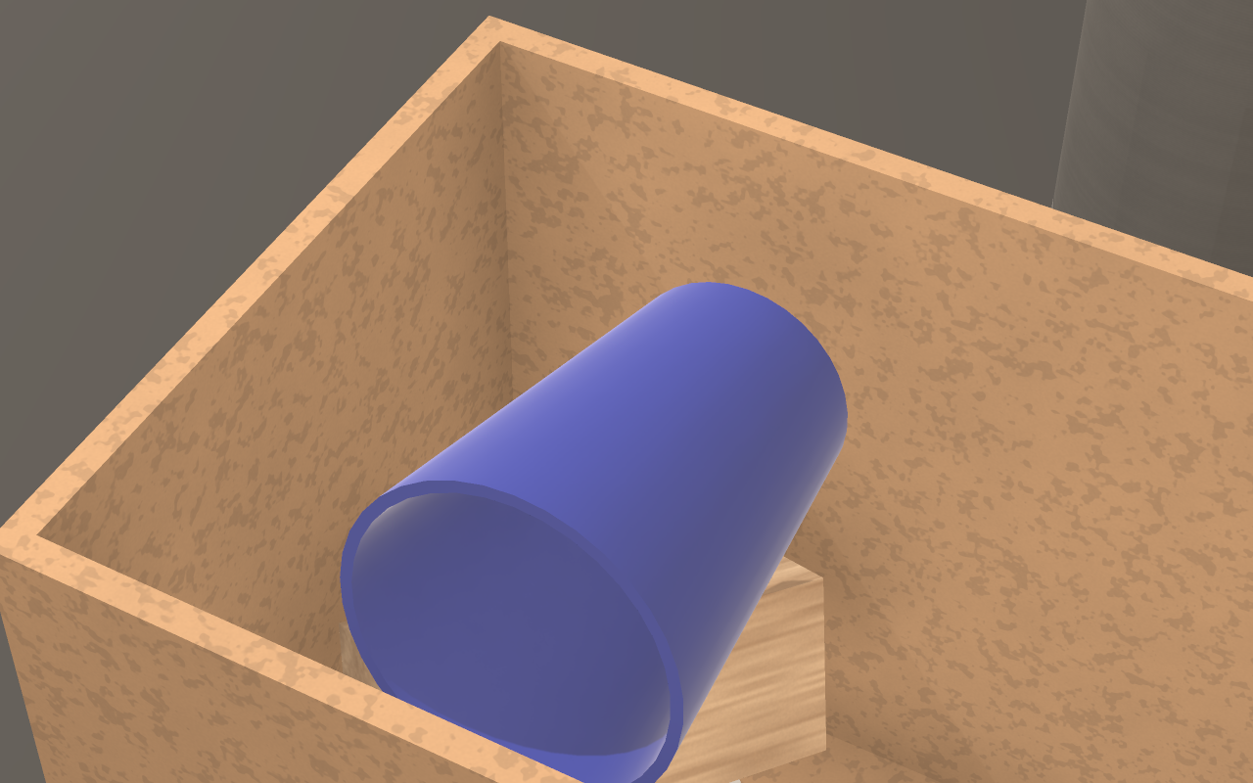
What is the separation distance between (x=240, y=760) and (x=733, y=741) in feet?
0.567

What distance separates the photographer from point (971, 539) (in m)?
0.660

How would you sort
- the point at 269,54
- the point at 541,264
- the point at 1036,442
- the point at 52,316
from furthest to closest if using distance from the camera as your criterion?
the point at 269,54 > the point at 52,316 > the point at 541,264 > the point at 1036,442

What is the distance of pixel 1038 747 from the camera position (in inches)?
27.63

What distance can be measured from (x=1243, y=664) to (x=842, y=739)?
14.4 cm

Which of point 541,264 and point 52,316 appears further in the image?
point 52,316

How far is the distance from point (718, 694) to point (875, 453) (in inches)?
2.94

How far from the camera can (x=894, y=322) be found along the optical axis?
62.2 centimetres

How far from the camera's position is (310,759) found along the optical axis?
0.500 m

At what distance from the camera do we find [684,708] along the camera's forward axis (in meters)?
0.513

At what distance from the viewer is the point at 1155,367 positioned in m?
0.589

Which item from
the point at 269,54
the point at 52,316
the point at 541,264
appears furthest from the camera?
the point at 269,54

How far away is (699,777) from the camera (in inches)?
25.50

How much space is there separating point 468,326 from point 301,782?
19.0 centimetres

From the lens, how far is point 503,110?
0.641 metres

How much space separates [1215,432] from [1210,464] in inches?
0.42

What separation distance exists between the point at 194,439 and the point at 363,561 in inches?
1.92

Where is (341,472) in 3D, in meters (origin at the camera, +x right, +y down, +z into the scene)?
(-0.071, 0.020, 0.631)

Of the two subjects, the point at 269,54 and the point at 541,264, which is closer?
the point at 541,264

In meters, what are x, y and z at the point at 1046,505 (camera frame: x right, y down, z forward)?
(0.106, 0.029, 0.637)

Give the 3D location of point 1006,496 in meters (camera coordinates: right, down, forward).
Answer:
(0.097, 0.027, 0.642)

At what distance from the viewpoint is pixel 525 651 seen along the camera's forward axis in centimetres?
57.6
